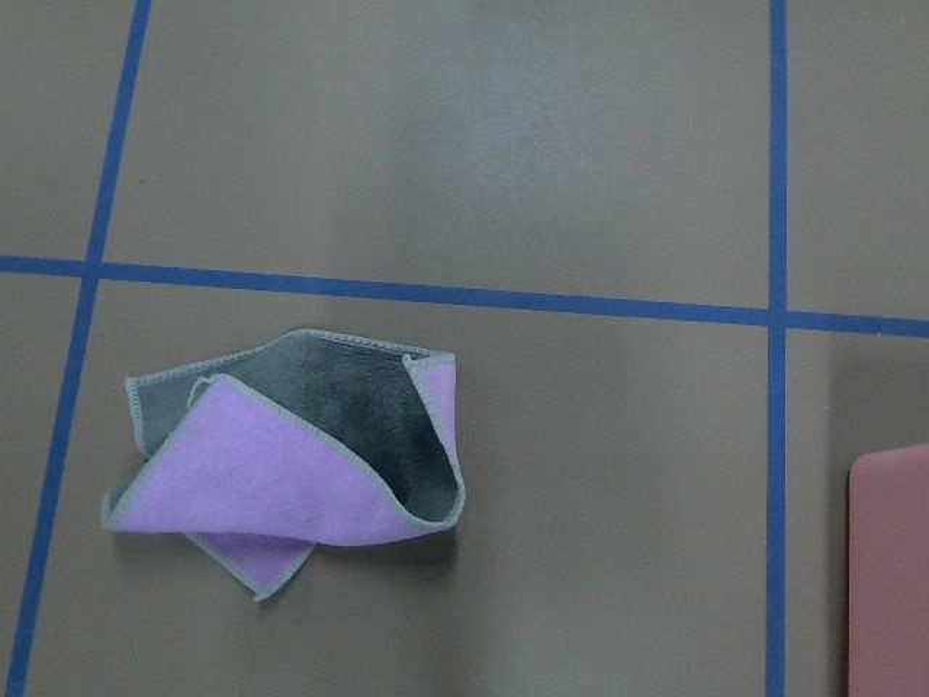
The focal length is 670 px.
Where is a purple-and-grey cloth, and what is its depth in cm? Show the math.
Location: (298, 442)
Endpoints: (102, 515), (453, 415)
Size in pixels = √((453 - 102)² + (515 - 415)²) = 365 px
Actual size ≈ 18.8 cm
Distance from the camera = focal length × actual size / size in pixels = 670 × 18.8 / 365 = 34.5 cm
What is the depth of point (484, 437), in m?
0.378
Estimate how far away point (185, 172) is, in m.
0.408
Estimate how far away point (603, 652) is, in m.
0.356
